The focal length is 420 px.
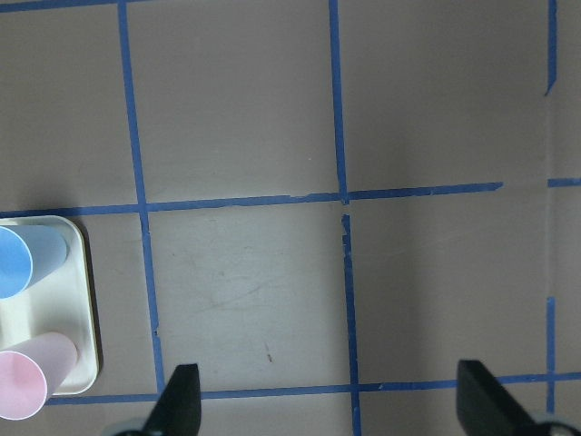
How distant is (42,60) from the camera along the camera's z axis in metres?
0.48

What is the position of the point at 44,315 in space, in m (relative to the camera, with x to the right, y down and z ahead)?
(-0.306, 0.121, 0.513)

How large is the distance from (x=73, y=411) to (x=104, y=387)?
5.4cm

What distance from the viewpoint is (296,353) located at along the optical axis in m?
0.52

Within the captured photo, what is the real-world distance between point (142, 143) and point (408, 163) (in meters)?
0.31

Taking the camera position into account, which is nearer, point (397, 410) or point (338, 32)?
point (338, 32)

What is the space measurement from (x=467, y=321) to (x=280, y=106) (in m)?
0.34

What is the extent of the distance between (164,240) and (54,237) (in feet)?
0.40

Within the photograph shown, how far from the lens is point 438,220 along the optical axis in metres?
0.50

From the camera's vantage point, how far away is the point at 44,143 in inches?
19.28

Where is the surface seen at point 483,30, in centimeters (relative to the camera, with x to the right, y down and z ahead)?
(21.1, -20.9, 46.8)

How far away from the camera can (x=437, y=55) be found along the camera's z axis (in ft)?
1.55

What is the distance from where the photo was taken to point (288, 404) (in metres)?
0.53

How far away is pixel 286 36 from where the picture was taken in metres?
0.47

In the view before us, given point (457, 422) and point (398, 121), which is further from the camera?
point (457, 422)

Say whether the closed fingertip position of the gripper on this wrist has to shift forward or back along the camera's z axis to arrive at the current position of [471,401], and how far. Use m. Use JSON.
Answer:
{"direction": "back", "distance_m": 0.027}

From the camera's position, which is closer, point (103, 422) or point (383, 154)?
point (383, 154)

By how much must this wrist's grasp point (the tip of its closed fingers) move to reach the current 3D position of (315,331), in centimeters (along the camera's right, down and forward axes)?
(1.4, 8.2, 35.5)

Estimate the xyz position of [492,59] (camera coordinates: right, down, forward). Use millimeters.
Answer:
(223, -178, 472)

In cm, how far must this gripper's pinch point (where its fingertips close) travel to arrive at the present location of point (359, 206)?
34.8

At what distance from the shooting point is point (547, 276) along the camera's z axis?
19.81 inches

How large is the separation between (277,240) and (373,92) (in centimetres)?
20.4

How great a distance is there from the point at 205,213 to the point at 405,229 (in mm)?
237

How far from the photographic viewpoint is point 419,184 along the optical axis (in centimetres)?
49.1

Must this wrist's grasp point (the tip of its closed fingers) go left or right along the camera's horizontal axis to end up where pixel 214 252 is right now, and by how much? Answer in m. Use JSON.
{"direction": "left", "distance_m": 0.108}
